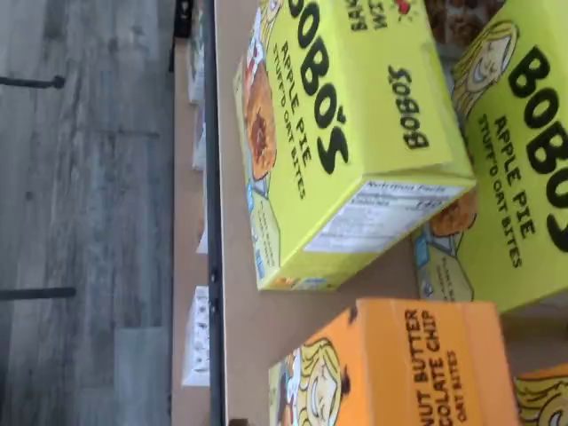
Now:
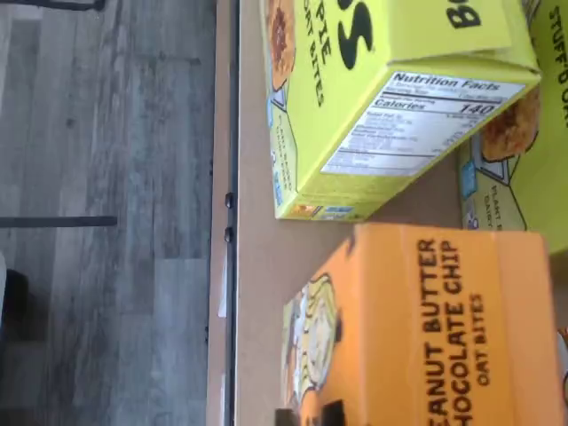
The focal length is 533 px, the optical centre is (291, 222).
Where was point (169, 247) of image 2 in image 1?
[130, 316]
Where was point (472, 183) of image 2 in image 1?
[425, 254]
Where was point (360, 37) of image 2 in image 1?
[338, 151]
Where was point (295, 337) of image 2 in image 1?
[288, 396]
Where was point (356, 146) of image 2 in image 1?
[334, 231]
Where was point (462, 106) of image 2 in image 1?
[418, 202]
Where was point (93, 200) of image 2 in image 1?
[52, 271]
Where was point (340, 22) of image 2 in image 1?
[319, 137]
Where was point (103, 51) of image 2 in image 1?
[62, 126]
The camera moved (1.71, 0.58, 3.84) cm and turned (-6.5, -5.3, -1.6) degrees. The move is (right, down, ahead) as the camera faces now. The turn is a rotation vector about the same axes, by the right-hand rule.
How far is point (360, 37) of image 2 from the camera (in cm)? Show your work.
In image 1: (338, 151)
Lens distortion: small
With the camera's turn undone = (338, 151) rotated by (6.5, 5.3, 1.6) degrees = (393, 89)
Parallax in y = 89 - 37 = 52 px
Pixels from centre = 89 - 222 = -133 px
Depth = (focal length * move down - pixels from centre * move ahead) / parallax = (533 * 0.58 - (-133) * 3.84) / 52 = (309.14 - (-510.72)) / 52 = 819.86 / 52 = 15.8 cm
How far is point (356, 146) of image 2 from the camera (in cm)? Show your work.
In image 1: (334, 231)
Lens distortion: small
With the camera's turn undone = (334, 231) rotated by (6.5, 5.3, 1.6) degrees = (385, 172)
Parallax in x = 385 - 356 = 29 px
Pixels from centre = 385 - 291 = 94 px
Depth = (focal length * move right - pixels from centre * move ahead) / parallax = (533 * 1.71 - 94 * 3.84) / 29 = (911.43 - 360.96) / 29 = 550.47 / 29 = 19.0 cm
